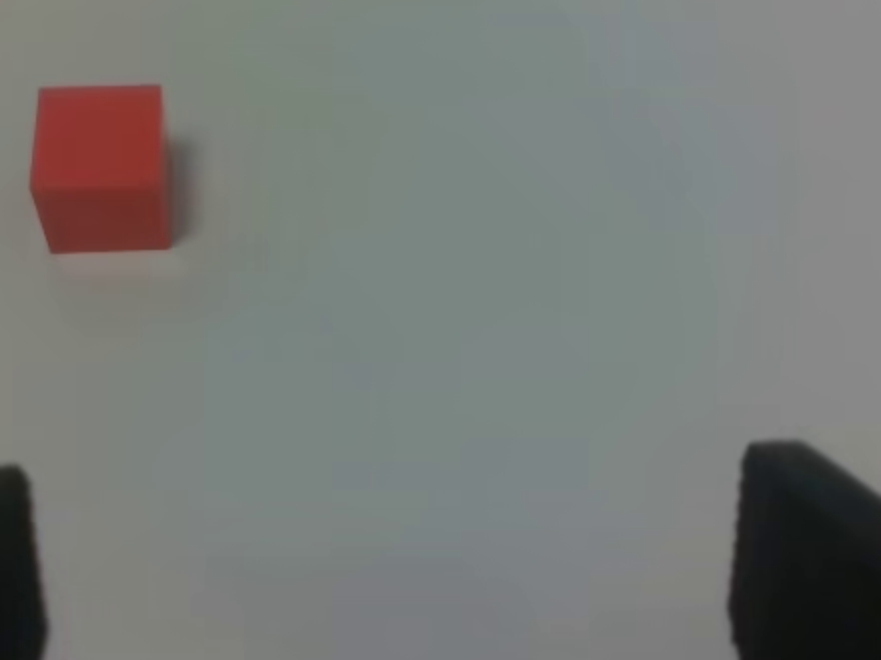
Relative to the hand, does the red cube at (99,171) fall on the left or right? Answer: left
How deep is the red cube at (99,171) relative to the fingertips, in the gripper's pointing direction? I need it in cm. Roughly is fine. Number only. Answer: 26
